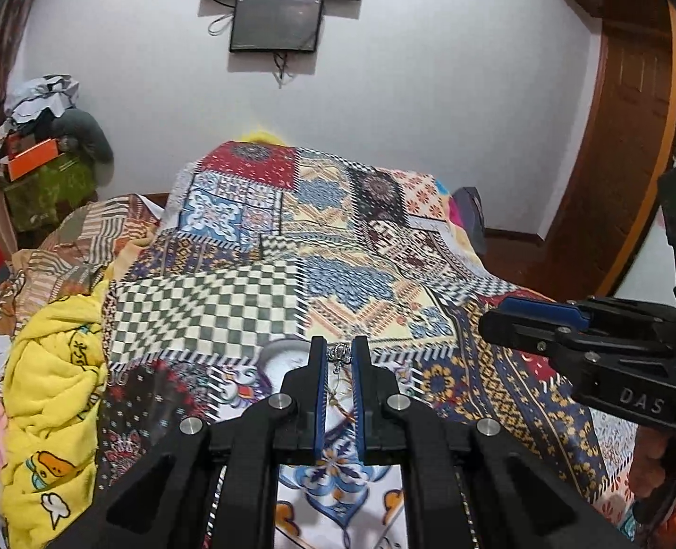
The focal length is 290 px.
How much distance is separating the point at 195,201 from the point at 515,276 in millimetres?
1857

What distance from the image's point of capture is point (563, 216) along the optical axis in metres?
1.62

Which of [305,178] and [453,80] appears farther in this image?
[453,80]

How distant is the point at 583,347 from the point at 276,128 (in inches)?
58.06

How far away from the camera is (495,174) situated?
1594mm

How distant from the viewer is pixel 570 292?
1.51 m

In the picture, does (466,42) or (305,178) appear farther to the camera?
(466,42)

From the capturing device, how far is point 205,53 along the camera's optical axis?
96.2 cm

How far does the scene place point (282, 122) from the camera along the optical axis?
1.27m

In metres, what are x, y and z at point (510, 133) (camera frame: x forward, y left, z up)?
(1.413, -1.066, 0.876)

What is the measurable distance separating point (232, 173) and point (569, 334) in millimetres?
676

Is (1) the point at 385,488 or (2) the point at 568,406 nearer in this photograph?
(1) the point at 385,488

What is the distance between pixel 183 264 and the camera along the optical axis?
0.44 metres

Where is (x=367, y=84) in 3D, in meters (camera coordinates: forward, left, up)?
(1.201, -0.142, 0.931)

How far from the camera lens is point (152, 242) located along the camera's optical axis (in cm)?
47.9

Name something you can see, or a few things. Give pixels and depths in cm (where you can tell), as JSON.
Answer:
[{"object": "patchwork bedspread", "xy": [256, 294], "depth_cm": 31.2}, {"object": "wooden door", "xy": [624, 157]}, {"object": "yellow printed blanket", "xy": [53, 393]}, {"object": "screen", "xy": [274, 23]}]

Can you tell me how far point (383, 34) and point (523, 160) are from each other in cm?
120.6

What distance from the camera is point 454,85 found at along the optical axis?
4.005ft
